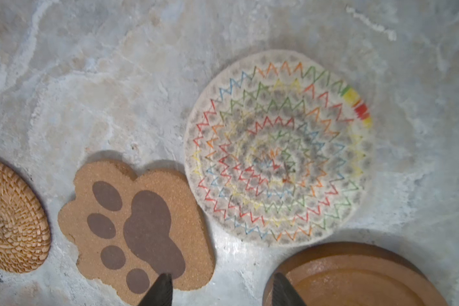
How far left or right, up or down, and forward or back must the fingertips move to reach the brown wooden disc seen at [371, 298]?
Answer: 95 millimetres right, 47 millimetres down, 24 millimetres forward
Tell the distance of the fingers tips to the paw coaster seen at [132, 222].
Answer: ~96 millimetres
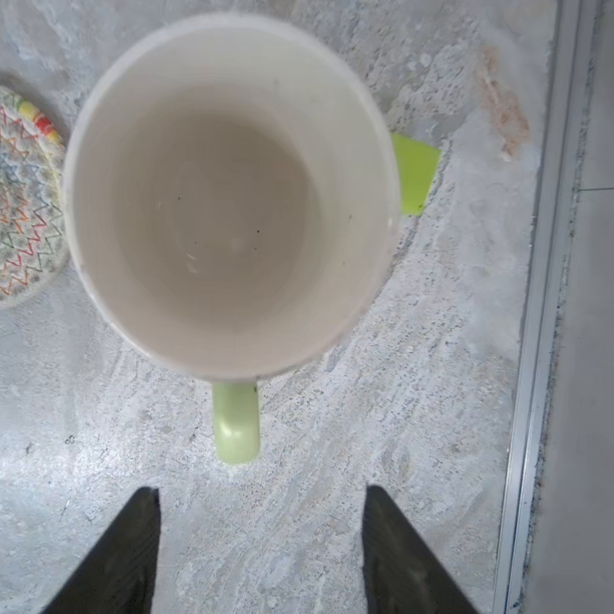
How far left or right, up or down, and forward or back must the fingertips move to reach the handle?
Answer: 7 millimetres left, 4 millimetres up, 30 millimetres forward
